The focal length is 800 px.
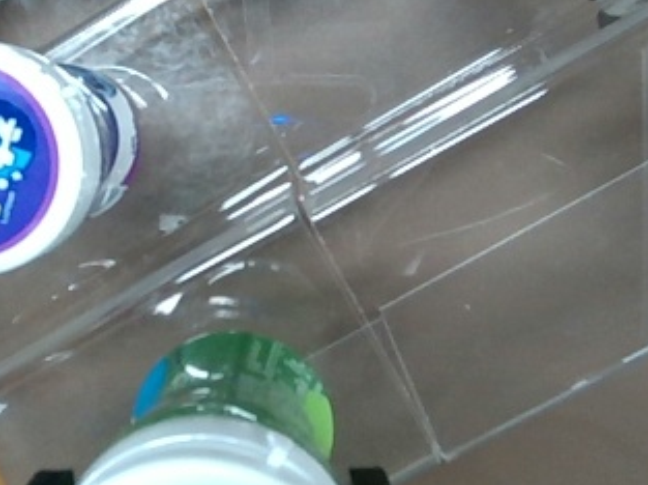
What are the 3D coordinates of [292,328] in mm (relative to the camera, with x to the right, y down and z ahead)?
(-14, 38, 356)

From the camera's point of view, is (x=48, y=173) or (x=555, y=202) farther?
(x=555, y=202)

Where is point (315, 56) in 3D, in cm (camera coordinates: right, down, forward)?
(-0.4, -7.8, 33.7)

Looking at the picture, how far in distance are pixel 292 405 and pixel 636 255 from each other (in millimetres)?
240

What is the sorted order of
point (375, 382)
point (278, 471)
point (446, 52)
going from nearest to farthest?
point (278, 471) → point (446, 52) → point (375, 382)

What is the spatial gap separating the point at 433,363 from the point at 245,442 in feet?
0.785

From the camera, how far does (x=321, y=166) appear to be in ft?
1.129

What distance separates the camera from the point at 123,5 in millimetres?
331

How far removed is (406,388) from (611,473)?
0.332 ft

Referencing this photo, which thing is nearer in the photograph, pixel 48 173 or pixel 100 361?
pixel 48 173

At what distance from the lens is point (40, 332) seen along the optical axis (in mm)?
353

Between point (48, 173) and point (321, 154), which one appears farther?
point (321, 154)

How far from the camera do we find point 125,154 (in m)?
0.234

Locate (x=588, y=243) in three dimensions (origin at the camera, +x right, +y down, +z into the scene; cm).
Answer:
(11.4, 0.0, 35.4)

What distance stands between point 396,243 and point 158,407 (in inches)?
8.15

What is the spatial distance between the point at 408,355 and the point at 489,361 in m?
0.036

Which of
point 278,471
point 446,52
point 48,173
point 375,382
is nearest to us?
point 278,471

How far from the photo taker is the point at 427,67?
0.339 metres

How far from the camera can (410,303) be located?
0.356 m

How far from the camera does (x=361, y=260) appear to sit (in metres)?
0.352

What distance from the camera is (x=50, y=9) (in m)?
0.330

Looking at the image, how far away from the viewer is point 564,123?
34.5cm

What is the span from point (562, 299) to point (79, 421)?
0.731 ft
